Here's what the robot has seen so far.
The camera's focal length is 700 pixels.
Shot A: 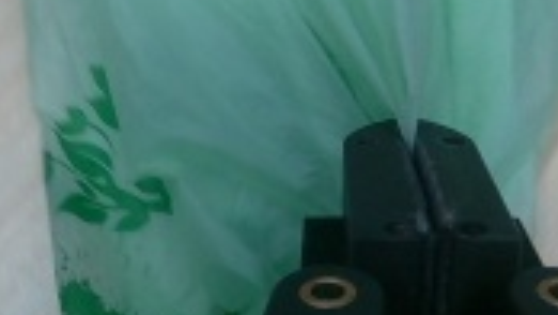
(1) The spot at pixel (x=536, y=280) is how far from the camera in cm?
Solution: 7.2 centimeters
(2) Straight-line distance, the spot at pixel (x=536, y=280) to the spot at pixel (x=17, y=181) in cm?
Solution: 9.6 centimeters
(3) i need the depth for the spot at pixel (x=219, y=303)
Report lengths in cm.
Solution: 10.6 centimeters
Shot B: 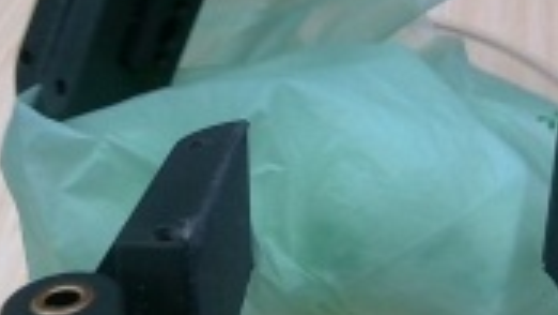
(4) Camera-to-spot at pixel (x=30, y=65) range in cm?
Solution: 12.9 centimeters
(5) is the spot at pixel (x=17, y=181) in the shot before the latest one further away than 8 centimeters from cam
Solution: yep
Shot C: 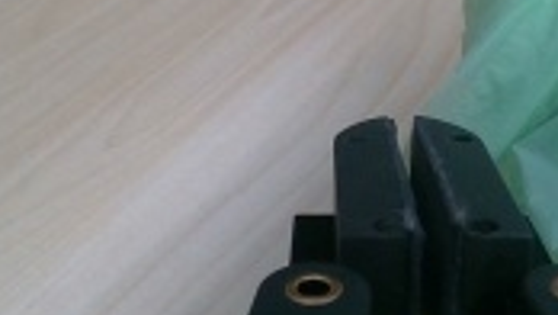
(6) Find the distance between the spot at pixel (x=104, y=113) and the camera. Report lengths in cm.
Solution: 28.5 centimeters
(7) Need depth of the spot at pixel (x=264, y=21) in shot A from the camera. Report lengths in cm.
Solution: 12.7 centimeters
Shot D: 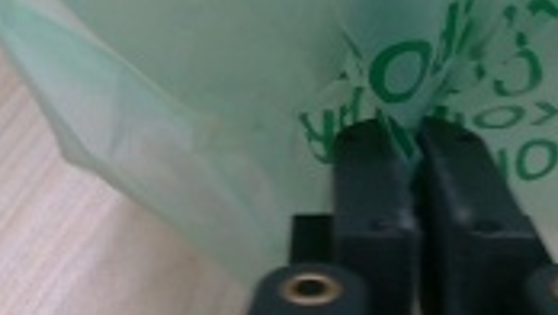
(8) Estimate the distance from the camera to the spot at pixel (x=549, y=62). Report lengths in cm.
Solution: 12.1 centimeters
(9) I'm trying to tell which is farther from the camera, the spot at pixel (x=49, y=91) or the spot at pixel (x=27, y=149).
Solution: the spot at pixel (x=27, y=149)
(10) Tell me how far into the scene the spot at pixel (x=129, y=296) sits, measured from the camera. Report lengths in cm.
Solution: 19.4 centimeters
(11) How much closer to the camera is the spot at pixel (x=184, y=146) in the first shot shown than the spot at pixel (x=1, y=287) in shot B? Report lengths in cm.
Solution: 26.3 centimeters
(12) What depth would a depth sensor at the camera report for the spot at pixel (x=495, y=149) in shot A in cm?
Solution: 10.6 centimeters
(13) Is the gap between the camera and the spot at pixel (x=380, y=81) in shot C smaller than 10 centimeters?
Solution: nope
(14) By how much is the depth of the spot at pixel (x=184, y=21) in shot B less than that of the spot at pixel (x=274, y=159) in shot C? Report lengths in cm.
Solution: 14.7 centimeters
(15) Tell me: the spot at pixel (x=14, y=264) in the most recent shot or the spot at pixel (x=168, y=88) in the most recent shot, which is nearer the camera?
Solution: the spot at pixel (x=168, y=88) in the most recent shot
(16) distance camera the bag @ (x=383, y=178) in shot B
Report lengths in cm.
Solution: 11.1 centimeters
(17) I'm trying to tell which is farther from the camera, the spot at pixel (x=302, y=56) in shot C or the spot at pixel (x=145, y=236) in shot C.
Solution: the spot at pixel (x=302, y=56) in shot C
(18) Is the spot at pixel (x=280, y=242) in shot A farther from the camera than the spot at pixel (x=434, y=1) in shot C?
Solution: nope
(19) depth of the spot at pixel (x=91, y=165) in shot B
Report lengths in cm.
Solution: 12.5 centimeters
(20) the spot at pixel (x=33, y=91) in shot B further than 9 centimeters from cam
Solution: yep
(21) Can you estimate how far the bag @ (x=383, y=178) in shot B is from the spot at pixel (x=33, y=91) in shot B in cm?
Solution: 6.4 centimeters
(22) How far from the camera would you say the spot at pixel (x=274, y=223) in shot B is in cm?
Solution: 11.4 centimeters
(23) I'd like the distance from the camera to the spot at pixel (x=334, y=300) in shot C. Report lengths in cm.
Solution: 7.0 centimeters
